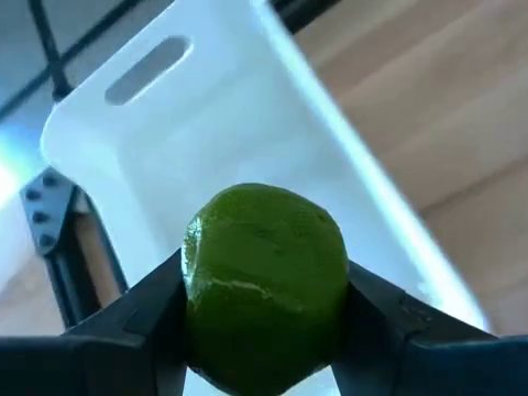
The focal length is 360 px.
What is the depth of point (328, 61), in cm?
22.5
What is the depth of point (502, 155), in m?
0.181
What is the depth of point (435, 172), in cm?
19.3
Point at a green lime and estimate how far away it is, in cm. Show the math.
Location: (264, 251)
Opposite edges: (186, 289), (345, 289)
Size in the image = 345 - 186 = 159 px
Real size: about 3.5 cm
Distance from the camera = focal length * real size / size in the image = 360 * 3.5 / 159 = 7.9 cm
